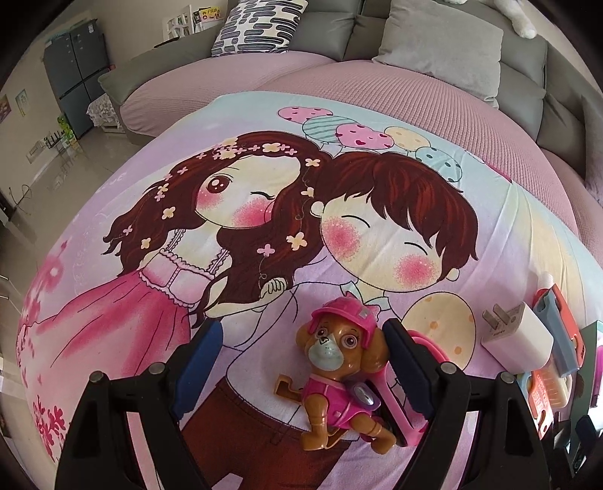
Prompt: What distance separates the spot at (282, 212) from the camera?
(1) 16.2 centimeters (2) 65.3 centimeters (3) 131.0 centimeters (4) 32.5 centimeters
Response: (1) 16.2 centimeters

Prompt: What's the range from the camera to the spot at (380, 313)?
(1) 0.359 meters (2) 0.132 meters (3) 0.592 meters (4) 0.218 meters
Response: (2) 0.132 meters

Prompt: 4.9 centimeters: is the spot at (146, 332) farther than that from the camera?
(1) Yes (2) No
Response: (1) Yes

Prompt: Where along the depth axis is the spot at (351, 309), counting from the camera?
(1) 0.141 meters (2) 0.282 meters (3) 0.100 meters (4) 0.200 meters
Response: (3) 0.100 meters

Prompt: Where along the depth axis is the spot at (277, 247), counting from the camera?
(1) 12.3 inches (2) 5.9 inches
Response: (2) 5.9 inches

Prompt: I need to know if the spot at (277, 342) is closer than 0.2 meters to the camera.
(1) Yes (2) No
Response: (1) Yes

